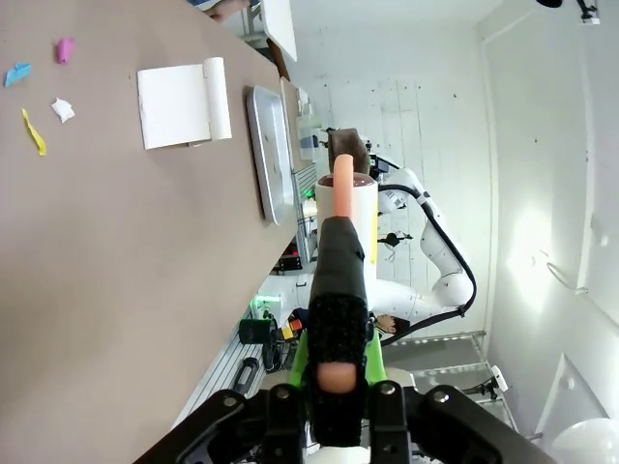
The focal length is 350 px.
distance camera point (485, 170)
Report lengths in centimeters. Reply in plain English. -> I'd estimate 374.5 centimetres.
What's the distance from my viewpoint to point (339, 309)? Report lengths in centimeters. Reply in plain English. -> 10.9 centimetres, roughly.
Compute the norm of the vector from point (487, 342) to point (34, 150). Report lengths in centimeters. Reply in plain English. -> About 469.3 centimetres.
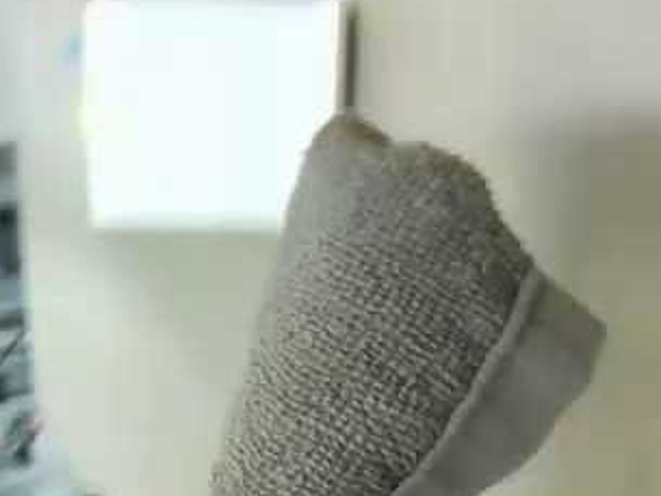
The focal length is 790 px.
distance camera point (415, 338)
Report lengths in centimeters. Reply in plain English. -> I'd estimate 11.7 centimetres.
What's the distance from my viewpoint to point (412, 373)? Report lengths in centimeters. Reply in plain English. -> 11.6 centimetres, roughly.
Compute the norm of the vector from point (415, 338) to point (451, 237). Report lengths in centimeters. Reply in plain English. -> About 1.7 centimetres.
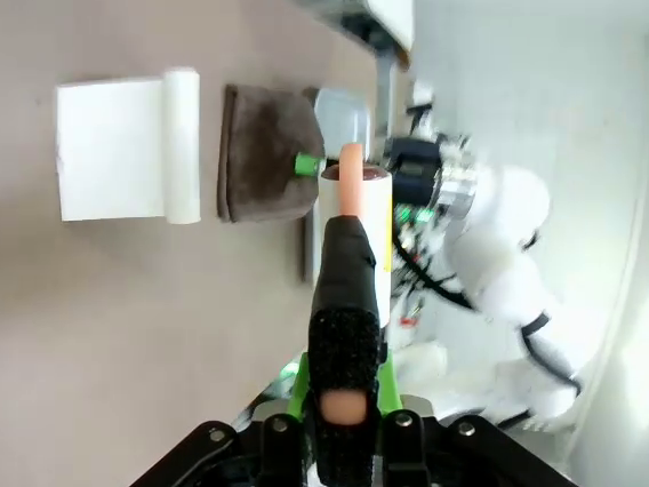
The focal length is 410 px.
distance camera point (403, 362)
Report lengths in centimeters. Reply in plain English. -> I'd estimate 98.7 centimetres.
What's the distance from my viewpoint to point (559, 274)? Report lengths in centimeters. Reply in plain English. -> 345.5 centimetres, roughly.
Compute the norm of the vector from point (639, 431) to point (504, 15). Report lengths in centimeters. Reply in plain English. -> About 367.0 centimetres.
